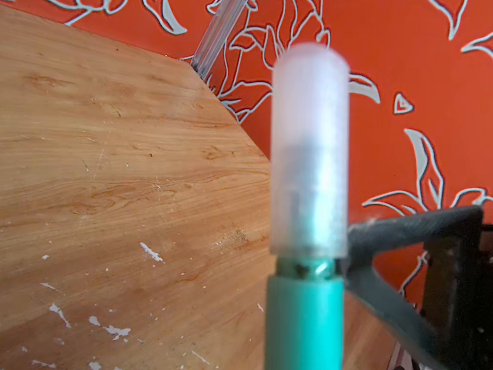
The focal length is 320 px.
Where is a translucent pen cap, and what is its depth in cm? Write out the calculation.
Pixel: (309, 158)
Endpoints: (308, 256), (310, 42)
Size in the image = sqrt((310 - 308)^2 + (256 - 42)^2) = 214 px
Real size ≈ 3.6 cm
Depth = focal length * real size / size in the image = 320 * 3.6 / 214 = 5.4 cm
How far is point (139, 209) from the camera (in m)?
0.365
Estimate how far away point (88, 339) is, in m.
0.248
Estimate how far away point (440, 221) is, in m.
0.120
